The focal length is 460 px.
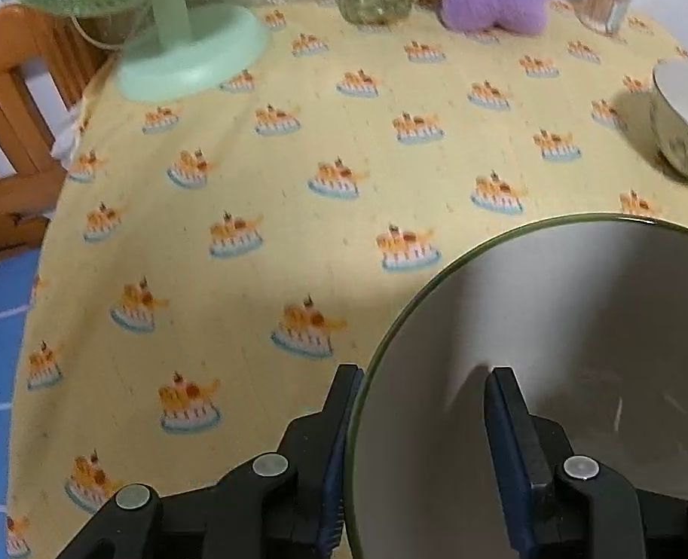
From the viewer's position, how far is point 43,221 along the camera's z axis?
0.72 meters

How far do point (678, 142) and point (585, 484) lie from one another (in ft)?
1.06

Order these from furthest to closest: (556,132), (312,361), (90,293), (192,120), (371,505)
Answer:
(192,120) → (556,132) → (90,293) → (312,361) → (371,505)

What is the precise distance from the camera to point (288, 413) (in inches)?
9.57

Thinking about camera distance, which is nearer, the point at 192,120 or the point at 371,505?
the point at 371,505

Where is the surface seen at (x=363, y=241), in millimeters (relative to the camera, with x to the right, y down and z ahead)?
(12, -24, 297)

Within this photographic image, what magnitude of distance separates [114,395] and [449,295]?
0.23m

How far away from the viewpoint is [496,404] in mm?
101

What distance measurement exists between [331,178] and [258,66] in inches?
6.81

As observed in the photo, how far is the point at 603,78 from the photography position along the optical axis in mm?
385

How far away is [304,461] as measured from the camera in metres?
0.09

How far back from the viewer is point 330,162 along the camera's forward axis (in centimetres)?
33.5

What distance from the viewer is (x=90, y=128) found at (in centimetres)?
38.2

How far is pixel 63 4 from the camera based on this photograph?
0.896 ft

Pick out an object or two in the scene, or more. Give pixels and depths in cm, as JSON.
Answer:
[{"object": "yellow tablecloth", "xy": [283, 200], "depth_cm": 31.9}]

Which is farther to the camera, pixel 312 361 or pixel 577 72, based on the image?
pixel 577 72

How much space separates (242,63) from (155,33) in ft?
0.41

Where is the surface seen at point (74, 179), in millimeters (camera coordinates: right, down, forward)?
(-236, -81, 345)
